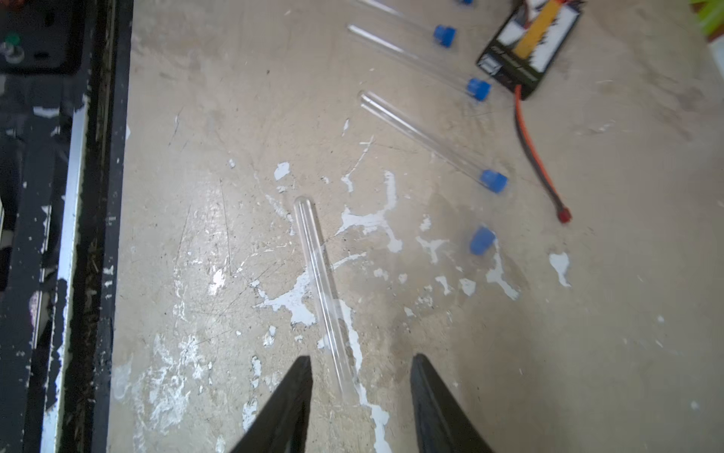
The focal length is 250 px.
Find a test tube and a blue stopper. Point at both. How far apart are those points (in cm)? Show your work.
Test tube: at (464, 161), depth: about 25.0 cm
Blue stopper: at (443, 33), depth: about 26.7 cm
Gap across the image: about 13.0 cm
Depth gap = 26.7 - 25.0 = 1.7 cm
Total distance = sqrt(gap across the image^2 + depth gap^2) = sqrt(13.0^2 + 1.7^2) = 13.1 cm
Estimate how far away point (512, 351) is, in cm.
21.8
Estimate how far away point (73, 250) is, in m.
0.19
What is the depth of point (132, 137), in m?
0.21
